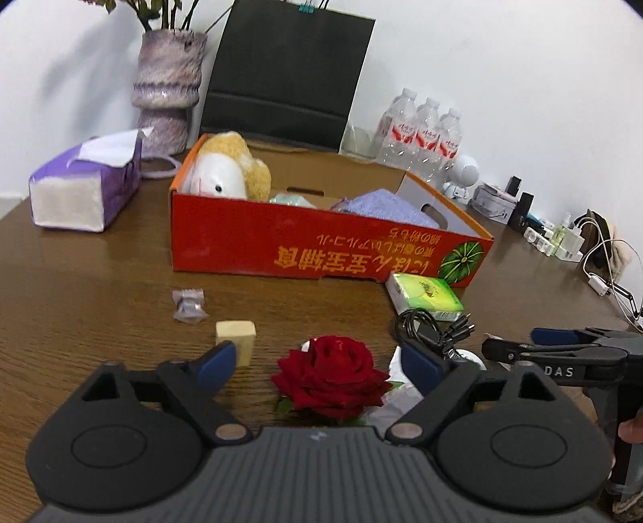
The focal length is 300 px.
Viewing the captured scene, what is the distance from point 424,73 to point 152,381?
2.395 ft

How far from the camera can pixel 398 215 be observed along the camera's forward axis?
325 mm

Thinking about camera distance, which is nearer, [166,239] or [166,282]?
[166,282]

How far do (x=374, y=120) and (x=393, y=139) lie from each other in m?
0.071

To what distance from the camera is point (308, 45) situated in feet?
1.336

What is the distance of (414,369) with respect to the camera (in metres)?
0.122

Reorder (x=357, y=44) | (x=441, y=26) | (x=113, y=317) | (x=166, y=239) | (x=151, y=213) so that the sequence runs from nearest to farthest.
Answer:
1. (x=113, y=317)
2. (x=166, y=239)
3. (x=151, y=213)
4. (x=357, y=44)
5. (x=441, y=26)

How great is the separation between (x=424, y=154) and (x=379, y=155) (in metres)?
0.105

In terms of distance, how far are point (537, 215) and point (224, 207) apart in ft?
3.388

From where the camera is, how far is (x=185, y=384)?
0.257 ft

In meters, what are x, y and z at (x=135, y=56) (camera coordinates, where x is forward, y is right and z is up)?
(0.420, -0.388, 0.452)

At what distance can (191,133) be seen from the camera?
0.533m

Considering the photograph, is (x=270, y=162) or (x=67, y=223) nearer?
(x=67, y=223)

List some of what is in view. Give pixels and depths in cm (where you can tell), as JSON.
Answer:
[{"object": "plush toy", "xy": [226, 173], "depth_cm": 26.3}, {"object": "small yellow block", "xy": [234, 336]}, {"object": "crumpled candy wrapper", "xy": [187, 305], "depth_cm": 18.9}, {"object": "red rose", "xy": [331, 375], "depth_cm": 14.4}, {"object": "tabletop", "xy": [100, 305], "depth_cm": 17.8}]

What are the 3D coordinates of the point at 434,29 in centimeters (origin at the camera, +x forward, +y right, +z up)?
(47.8, 25.9, 54.3)

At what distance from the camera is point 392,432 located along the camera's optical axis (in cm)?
6.0

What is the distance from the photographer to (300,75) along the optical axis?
43.5 centimetres

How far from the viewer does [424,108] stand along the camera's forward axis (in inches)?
22.64
